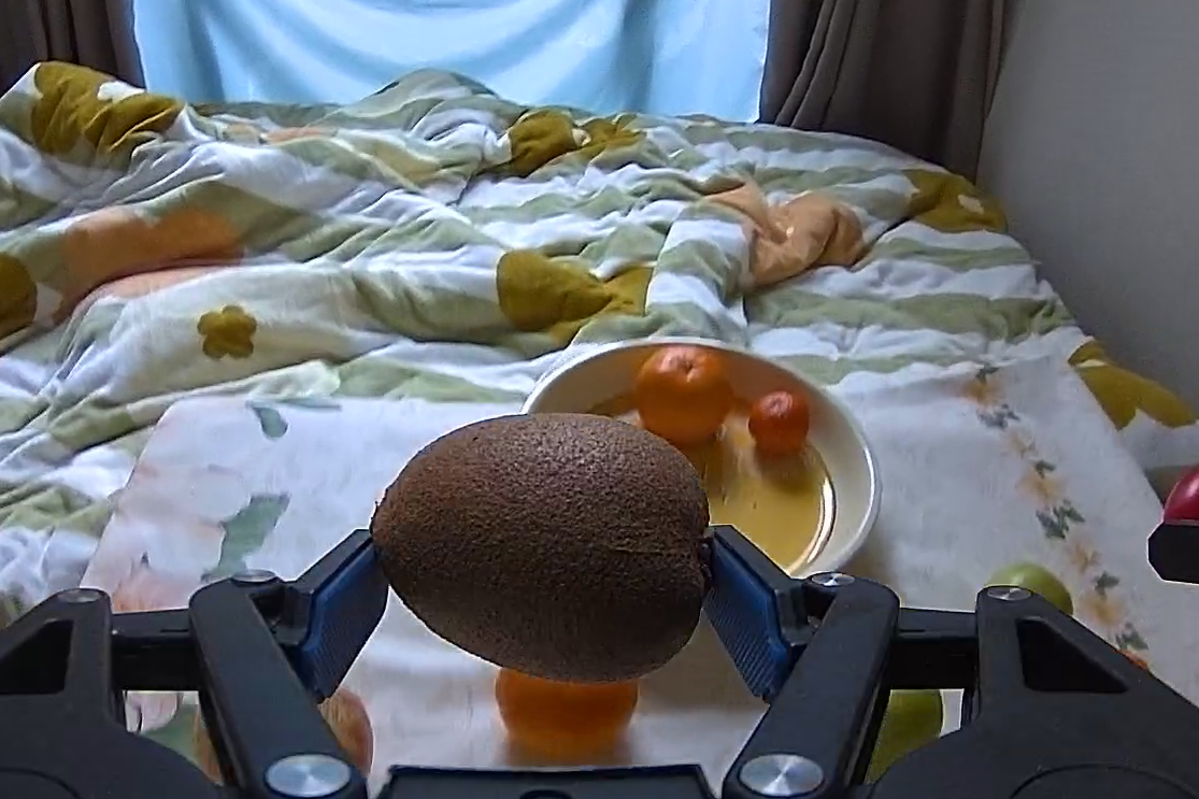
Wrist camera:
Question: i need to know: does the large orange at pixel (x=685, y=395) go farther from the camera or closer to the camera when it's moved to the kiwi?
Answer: closer

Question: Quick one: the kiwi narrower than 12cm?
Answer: yes

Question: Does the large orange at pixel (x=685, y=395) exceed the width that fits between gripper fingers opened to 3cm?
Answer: yes

